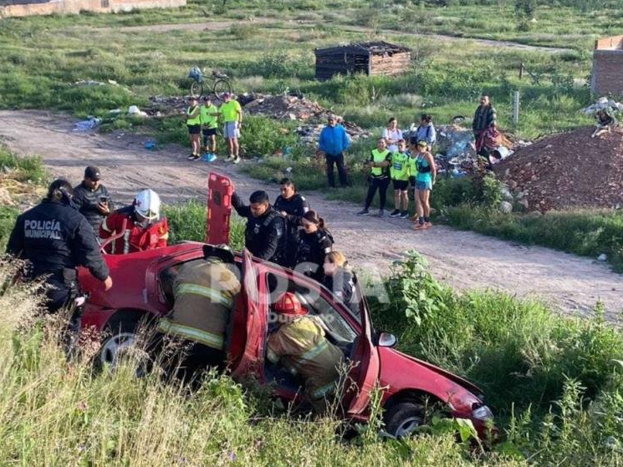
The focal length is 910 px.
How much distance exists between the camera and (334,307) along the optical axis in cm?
733

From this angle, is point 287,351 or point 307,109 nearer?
point 287,351

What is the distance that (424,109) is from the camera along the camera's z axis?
958 inches

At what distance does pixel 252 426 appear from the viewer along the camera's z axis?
19.7 ft

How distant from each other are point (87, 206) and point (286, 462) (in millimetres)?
5804

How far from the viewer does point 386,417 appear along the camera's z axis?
6.79 metres

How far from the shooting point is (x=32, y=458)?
169 inches

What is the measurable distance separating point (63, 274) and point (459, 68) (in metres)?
26.0

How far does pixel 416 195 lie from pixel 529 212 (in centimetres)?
201

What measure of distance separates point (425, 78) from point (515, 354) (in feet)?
65.9

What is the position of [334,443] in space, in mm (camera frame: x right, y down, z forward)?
(137, 1271, 5500)

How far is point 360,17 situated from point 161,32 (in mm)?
13161

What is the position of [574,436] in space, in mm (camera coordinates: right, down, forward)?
(1825, 1408, 6313)

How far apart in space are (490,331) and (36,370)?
5.17 m

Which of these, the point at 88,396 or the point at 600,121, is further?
the point at 600,121

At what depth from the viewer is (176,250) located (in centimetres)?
744

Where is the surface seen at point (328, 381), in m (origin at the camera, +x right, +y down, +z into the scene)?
(0.12, 1.09, 6.67)

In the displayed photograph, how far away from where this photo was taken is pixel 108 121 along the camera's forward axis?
2295 centimetres

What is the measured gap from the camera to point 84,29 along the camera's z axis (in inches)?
1910

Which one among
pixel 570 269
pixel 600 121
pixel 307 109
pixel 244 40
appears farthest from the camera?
pixel 244 40

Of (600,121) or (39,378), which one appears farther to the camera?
(600,121)

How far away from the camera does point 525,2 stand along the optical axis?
60.2 m

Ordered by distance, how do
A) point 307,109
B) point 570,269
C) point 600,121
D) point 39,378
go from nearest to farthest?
point 39,378
point 570,269
point 600,121
point 307,109
